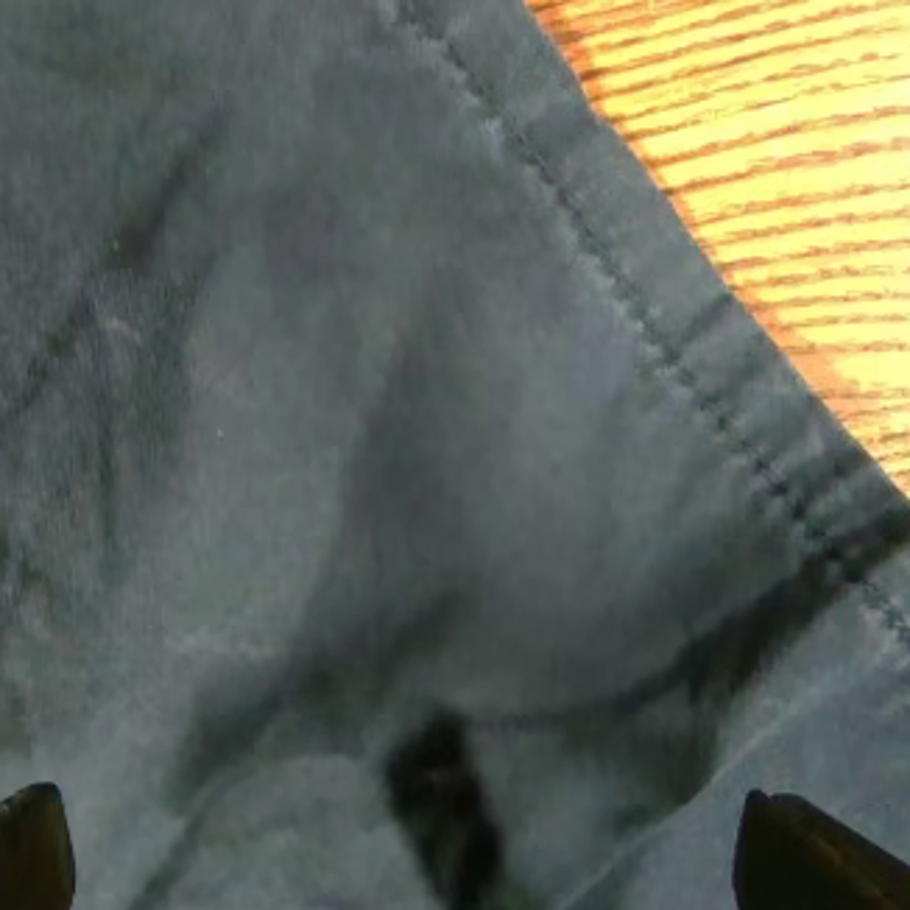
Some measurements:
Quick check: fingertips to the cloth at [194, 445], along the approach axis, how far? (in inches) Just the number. 1.4
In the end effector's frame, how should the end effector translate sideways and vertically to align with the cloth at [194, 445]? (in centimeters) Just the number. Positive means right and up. (-2.9, 3.0)
